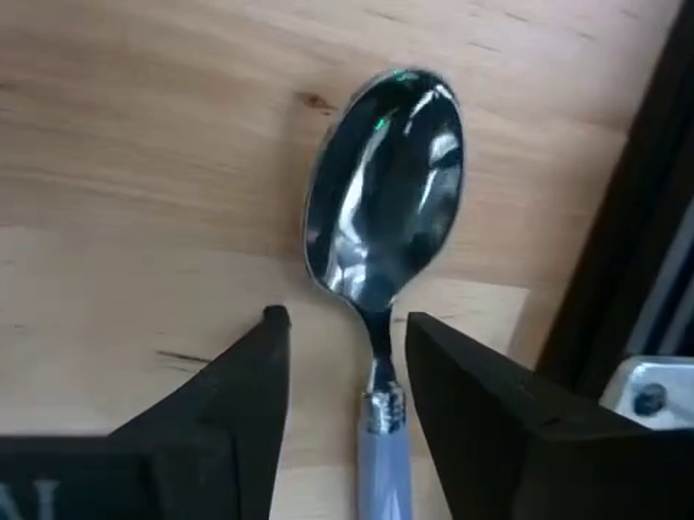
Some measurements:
Should the arm shift up or down, in the image from its camera, to be aimed at the lavender-handled spoon at (380, 217)?

up

